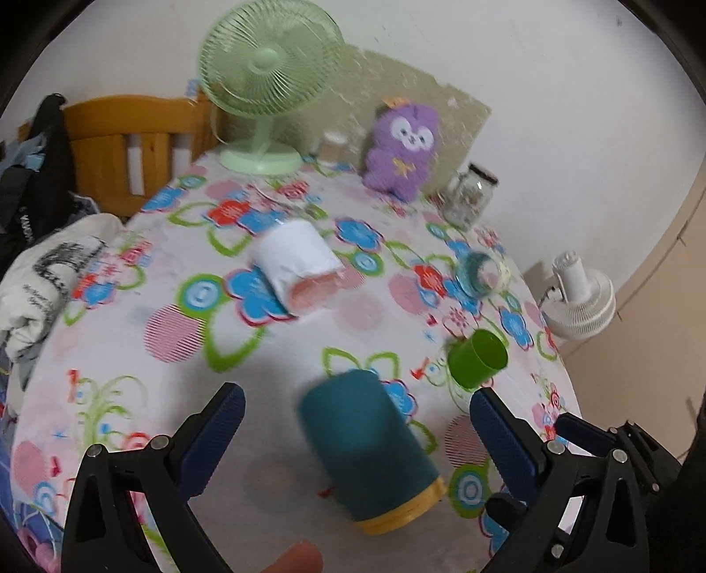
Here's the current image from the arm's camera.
| distance from camera to point [580, 310] (cm) | 62.4 |
| closest between point [307, 508] and point [388, 94] | point [307, 508] |
| nearer to lens (point [479, 377] / point [361, 89]) | point [479, 377] |
